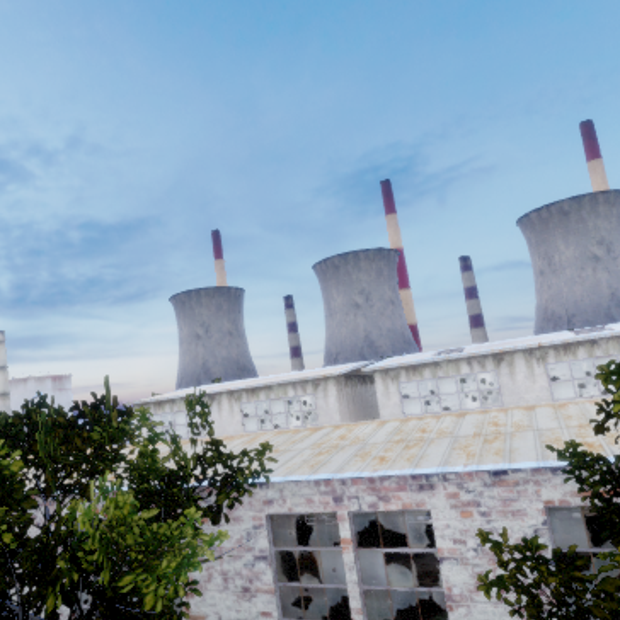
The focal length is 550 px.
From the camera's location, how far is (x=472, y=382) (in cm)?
6500

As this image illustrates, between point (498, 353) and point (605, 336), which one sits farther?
point (498, 353)

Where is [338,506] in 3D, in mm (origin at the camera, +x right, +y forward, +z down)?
(554, 11703, 4322)

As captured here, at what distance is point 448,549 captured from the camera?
35.6 feet

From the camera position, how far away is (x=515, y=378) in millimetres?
31680

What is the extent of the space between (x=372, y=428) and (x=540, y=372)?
1820 cm

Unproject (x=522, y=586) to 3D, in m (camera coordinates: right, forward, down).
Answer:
(1.90, 5.13, 2.57)

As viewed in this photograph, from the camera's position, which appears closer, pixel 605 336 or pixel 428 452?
pixel 428 452

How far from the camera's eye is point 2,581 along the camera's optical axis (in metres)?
6.67

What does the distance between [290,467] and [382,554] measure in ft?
38.4

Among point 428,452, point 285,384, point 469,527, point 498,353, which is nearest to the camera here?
point 469,527

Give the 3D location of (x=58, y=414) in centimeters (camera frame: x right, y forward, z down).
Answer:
(-489, 1000, 210)

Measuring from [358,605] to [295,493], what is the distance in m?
2.57

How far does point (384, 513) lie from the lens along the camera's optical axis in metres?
23.1

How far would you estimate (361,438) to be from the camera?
15216 millimetres

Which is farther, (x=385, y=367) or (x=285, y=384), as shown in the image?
(x=285, y=384)

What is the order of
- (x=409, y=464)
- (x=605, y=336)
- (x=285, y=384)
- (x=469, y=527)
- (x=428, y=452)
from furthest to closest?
(x=285, y=384), (x=605, y=336), (x=428, y=452), (x=409, y=464), (x=469, y=527)

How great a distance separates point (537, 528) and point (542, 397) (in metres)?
22.3

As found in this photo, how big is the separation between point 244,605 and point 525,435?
7481mm

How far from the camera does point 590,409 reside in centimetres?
1441

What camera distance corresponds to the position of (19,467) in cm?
861

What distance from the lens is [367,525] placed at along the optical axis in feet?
76.9

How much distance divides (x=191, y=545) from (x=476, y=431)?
9.24m
